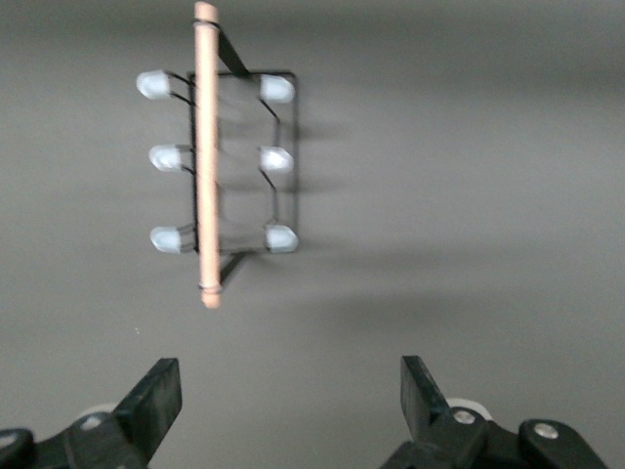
1. If I'm looking through this camera, how far away is the holder at <229, 166>?
49.1 cm
2. I'd like to know the distance between the holder at <229, 166> and pixel <567, 106>.
44.7 cm
3. What depth does the camera see pixel <413, 265> at?
51.5 cm
4. How far is pixel <525, 18> from where the picture was taken?
46.9 cm
5. Tell me how far into the scene pixel <152, 262> sits, measured from the camera.
50.8 cm
